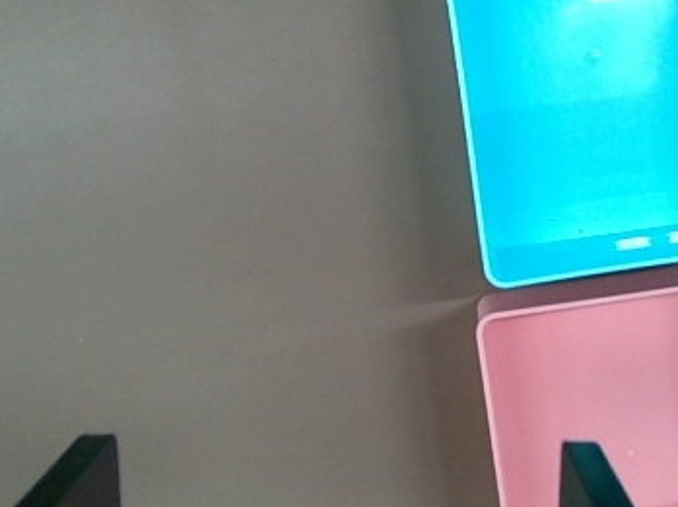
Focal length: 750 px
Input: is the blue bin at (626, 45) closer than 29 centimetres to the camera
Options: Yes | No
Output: No
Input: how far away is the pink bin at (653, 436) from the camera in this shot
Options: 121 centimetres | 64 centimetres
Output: 64 centimetres
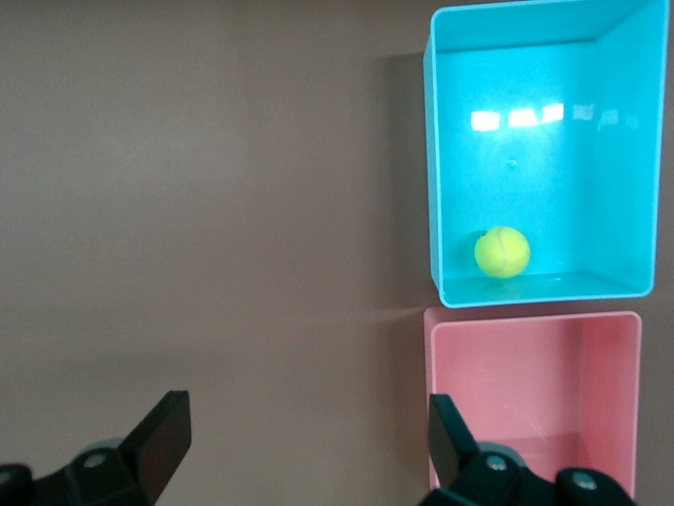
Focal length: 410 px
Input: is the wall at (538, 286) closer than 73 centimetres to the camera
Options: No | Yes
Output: Yes
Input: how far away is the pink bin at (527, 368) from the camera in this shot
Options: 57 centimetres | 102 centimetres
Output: 57 centimetres
